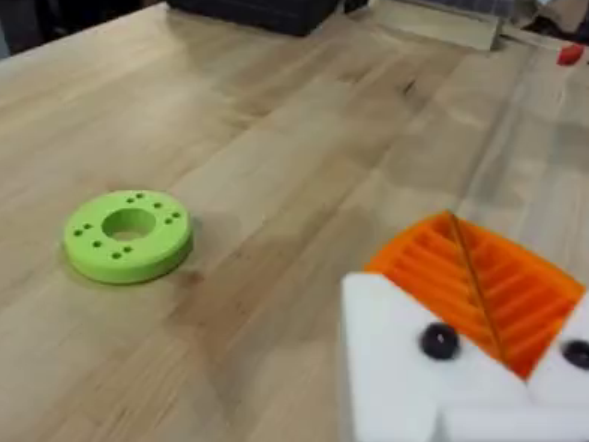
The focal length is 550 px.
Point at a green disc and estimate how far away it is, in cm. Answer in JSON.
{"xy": [128, 235], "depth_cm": 41.5}
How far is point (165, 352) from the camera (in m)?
0.341
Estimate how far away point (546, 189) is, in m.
0.531
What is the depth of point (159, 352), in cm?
34.1
